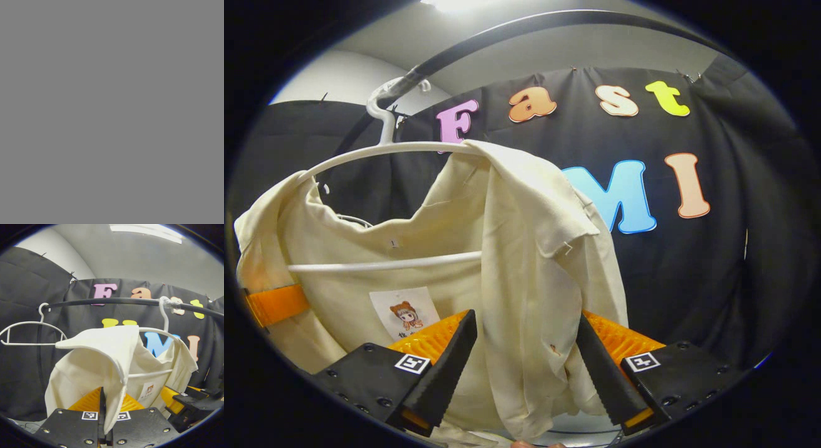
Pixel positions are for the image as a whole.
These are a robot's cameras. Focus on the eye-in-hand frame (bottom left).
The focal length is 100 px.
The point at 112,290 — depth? 102.7 centimetres.
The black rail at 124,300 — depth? 24.0 centimetres.
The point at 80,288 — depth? 109.1 centimetres.
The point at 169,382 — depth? 20.5 centimetres.
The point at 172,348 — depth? 22.2 centimetres.
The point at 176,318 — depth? 83.0 centimetres.
